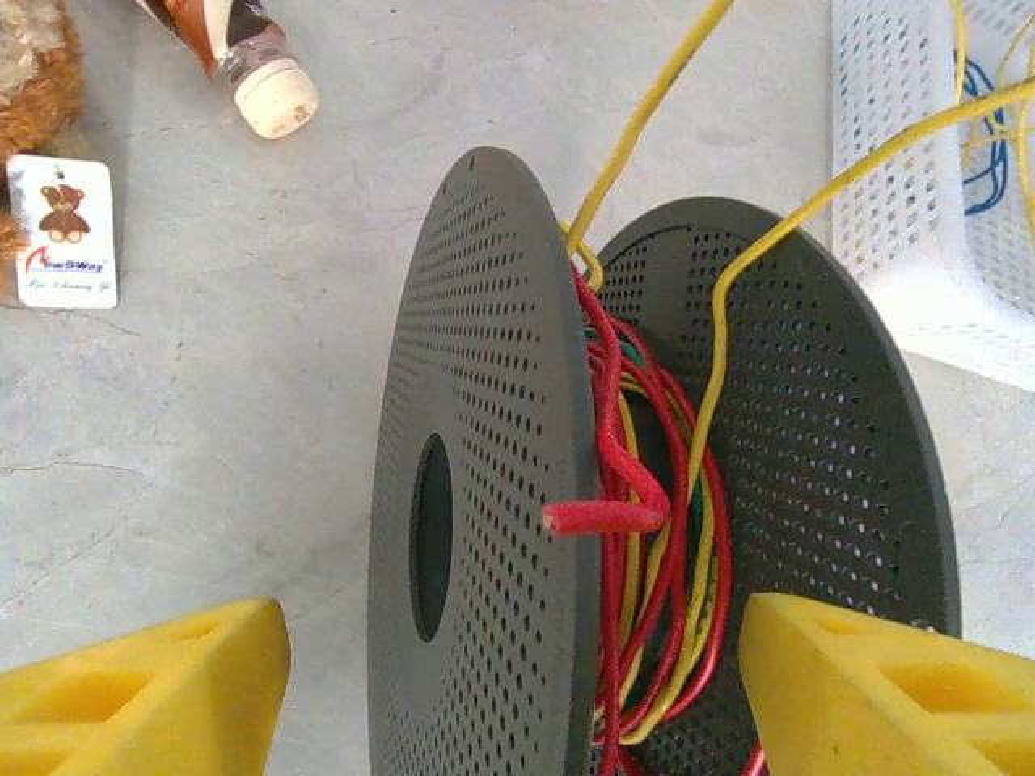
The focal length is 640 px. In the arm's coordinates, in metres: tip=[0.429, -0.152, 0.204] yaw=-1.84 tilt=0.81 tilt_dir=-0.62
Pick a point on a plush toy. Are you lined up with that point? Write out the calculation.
Plush toy: at (41, 55)
Going straight down, the gripper lands at: (358, 600)
Offset right in the picture ≈ -0.124 m
Offset up in the picture ≈ 0.178 m
Picture right, in the arm's axes = (cos(yaw), sin(yaw)) = (cos(-1.84), sin(-1.84)) = (-0.266, -0.964)
Picture up, in the arm's axes = (-sin(yaw), cos(yaw)) = (0.964, -0.266)
Move = offset right * picture right + offset up * picture up = -0.124 * (-0.266, -0.964) + 0.178 * (0.964, -0.266) = (0.205, 0.072) m
Goal = tip + move = (0.429, -0.152) + (0.205, 0.072) = (0.634, -0.080) m
Distance to move = sqrt(0.205^2 + 0.072^2) = 0.217 m
Lined up (within 0.02 m)? 0.217 >= 0.02, so no
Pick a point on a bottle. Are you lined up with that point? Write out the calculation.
Bottle: at (238, 44)
Going straight down, the gripper lands at: (358, 600)
Offset right in the picture ≈ -0.067 m
Offset up in the picture ≈ 0.216 m
Picture right, in the arm's axes = (cos(yaw), sin(yaw)) = (cos(-1.84), sin(-1.84)) = (-0.266, -0.964)
Picture up, in the arm's axes = (-sin(yaw), cos(yaw)) = (0.964, -0.266)
Move = offset right * picture right + offset up * picture up = -0.067 * (-0.266, -0.964) + 0.216 * (0.964, -0.266) = (0.226, 0.007) m
Goal = tip + move = (0.429, -0.152) + (0.226, 0.007) = (0.655, -0.145) m
Distance to move = sqrt(0.226^2 + 0.007^2) = 0.226 m
Lined up (within 0.02 m)? 0.226 >= 0.02, so no
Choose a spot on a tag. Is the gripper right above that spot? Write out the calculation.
Tag: at (59, 194)
Going straight down, the gripper lands at: (358, 600)
Offset right in the picture ≈ -0.122 m
Offset up in the picture ≈ 0.146 m
Picture right, in the arm's axes = (cos(yaw), sin(yaw)) = (cos(-1.84), sin(-1.84)) = (-0.266, -0.964)
Picture up, in the arm's axes = (-sin(yaw), cos(yaw)) = (0.964, -0.266)
Move = offset right * picture right + offset up * picture up = -0.122 * (-0.266, -0.964) + 0.146 * (0.964, -0.266) = (0.173, 0.079) m
Goal = tip + move = (0.429, -0.152) + (0.173, 0.079) = (0.602, -0.073) m
Distance to move = sqrt(0.173^2 + 0.079^2) = 0.190 m
Lined up (within 0.02 m)? 0.190 >= 0.02, so no
